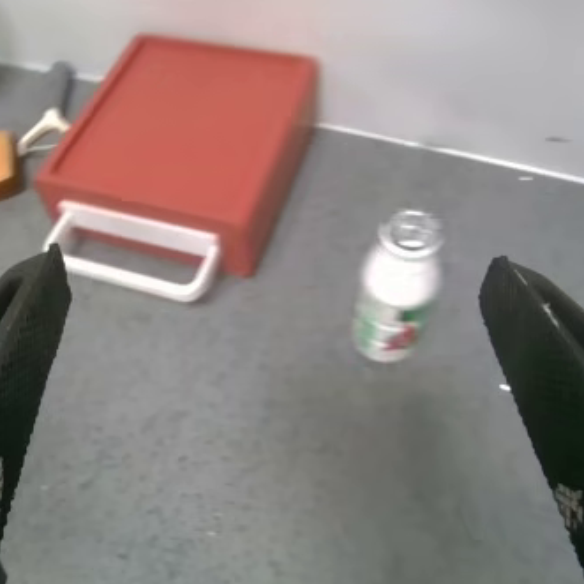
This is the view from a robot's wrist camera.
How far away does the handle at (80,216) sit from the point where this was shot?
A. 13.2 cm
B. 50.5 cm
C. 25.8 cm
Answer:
B. 50.5 cm
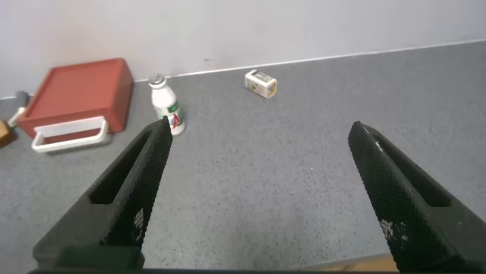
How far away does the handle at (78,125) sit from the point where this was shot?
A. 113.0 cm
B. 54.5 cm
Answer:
B. 54.5 cm
